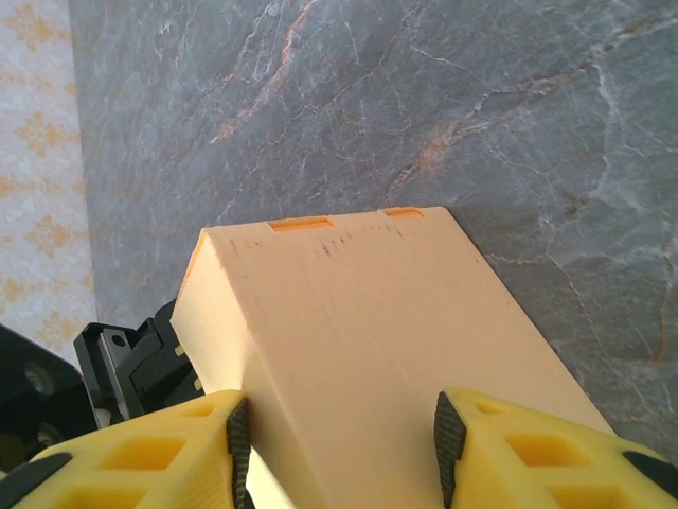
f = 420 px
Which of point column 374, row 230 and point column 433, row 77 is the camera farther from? Point column 433, row 77
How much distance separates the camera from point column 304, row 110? 21.9 cm
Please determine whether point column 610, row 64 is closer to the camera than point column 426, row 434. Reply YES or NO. NO
